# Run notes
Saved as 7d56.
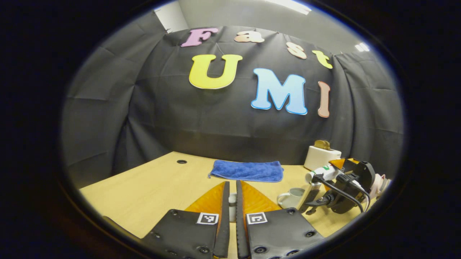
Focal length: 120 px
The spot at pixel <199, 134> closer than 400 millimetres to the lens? no
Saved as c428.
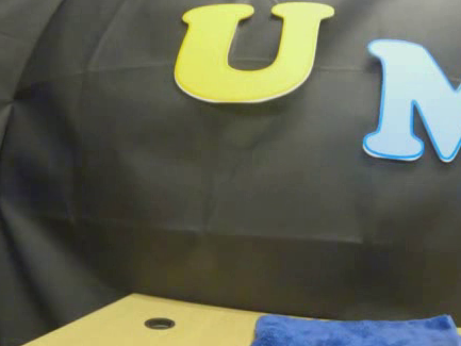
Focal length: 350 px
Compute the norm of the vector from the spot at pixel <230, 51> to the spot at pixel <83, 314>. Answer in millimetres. 770 millimetres
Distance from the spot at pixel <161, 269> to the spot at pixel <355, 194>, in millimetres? 457 millimetres
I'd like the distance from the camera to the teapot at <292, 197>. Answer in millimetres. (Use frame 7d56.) 247 millimetres
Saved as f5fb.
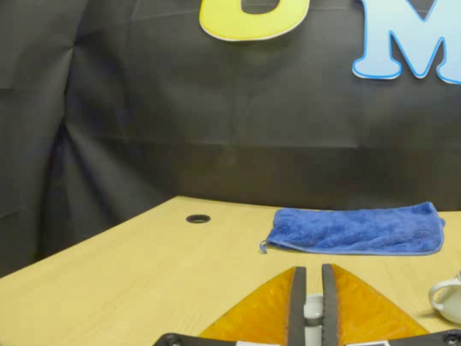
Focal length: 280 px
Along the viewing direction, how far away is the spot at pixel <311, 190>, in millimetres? 705 millimetres
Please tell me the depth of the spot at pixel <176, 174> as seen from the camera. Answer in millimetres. 801 millimetres
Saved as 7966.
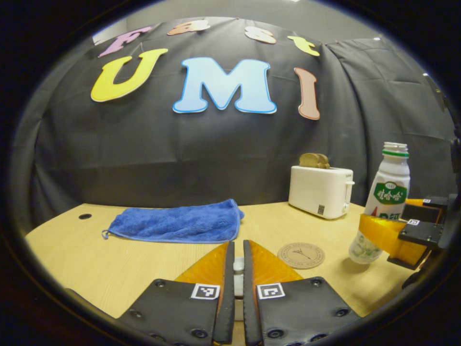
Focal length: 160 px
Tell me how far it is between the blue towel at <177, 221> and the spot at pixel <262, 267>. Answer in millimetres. 332 millimetres
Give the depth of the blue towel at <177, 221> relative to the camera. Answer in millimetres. 369 millimetres
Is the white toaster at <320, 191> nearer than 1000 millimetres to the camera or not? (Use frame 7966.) yes
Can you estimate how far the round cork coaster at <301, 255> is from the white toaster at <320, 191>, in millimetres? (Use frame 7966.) 269 millimetres
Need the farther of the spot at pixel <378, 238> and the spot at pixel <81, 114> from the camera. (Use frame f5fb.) the spot at pixel <81, 114>
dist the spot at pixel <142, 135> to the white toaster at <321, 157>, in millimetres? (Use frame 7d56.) 1177 millimetres
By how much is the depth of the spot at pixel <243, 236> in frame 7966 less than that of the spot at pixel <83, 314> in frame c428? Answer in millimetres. 380 millimetres
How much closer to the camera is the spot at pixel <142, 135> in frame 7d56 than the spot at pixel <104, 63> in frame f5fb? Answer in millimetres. 96 millimetres
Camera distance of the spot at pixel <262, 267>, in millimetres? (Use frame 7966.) 85 millimetres
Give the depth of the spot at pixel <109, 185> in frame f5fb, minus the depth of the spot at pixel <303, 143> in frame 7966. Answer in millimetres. 182 millimetres
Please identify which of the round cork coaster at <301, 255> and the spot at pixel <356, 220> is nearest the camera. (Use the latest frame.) the round cork coaster at <301, 255>
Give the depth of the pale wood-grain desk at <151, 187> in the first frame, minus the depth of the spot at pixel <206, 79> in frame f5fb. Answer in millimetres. -408 millimetres
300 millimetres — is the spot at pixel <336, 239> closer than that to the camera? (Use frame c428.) no
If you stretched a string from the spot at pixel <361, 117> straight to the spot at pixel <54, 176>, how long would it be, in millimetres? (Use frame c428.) 689 millimetres
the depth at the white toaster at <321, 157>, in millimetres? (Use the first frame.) 533 millimetres
